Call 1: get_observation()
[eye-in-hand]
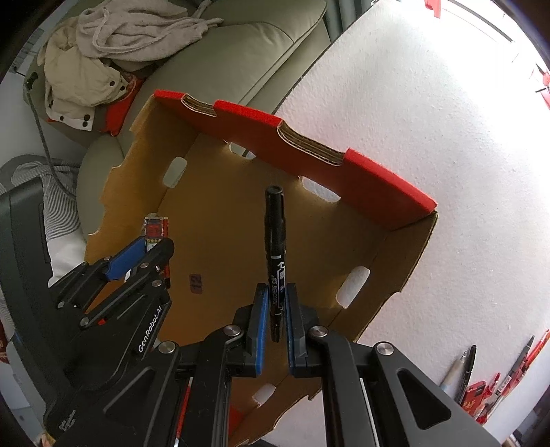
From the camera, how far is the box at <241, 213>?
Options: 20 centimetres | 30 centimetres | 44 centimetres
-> 20 centimetres
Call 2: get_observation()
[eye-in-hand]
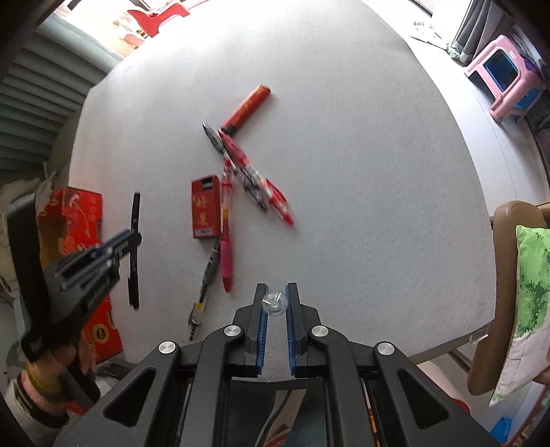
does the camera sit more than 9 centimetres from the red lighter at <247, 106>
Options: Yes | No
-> Yes
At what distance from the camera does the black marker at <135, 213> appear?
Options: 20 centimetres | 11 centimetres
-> 20 centimetres
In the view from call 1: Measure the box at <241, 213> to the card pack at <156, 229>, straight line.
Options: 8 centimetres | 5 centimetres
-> 8 centimetres
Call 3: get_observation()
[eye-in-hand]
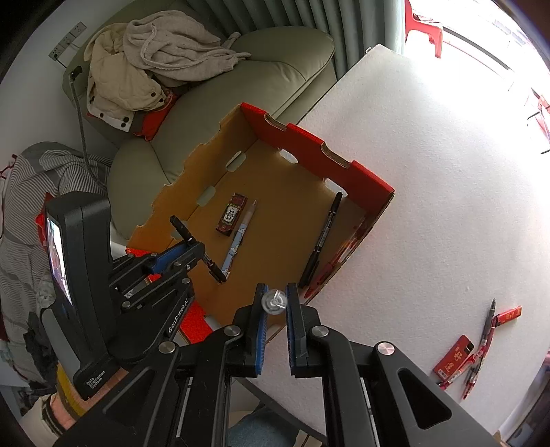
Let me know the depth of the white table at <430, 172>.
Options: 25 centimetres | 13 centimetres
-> 25 centimetres
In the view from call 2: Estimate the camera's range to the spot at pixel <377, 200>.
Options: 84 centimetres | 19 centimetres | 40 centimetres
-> 19 centimetres
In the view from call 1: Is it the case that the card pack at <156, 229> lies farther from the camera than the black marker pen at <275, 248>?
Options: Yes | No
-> Yes
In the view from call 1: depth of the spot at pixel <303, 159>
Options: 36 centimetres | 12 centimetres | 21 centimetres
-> 12 centimetres
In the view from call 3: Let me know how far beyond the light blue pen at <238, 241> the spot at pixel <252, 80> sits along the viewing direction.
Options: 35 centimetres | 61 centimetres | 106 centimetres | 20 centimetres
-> 20 centimetres
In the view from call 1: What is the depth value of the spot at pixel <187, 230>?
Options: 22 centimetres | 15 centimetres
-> 22 centimetres
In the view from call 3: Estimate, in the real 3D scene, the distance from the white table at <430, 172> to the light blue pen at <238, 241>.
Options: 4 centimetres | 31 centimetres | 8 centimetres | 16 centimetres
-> 31 centimetres
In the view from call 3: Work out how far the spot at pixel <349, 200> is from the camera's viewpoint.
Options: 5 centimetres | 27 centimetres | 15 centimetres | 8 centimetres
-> 27 centimetres
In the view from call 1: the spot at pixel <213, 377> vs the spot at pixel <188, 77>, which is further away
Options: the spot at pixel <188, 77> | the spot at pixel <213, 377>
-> the spot at pixel <188, 77>
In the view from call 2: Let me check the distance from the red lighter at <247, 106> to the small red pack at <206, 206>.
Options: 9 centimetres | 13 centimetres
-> 13 centimetres
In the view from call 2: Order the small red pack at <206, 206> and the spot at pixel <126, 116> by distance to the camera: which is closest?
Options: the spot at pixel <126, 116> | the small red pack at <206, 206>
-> the small red pack at <206, 206>
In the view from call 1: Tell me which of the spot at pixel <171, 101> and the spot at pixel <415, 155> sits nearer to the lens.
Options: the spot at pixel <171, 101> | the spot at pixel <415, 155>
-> the spot at pixel <171, 101>
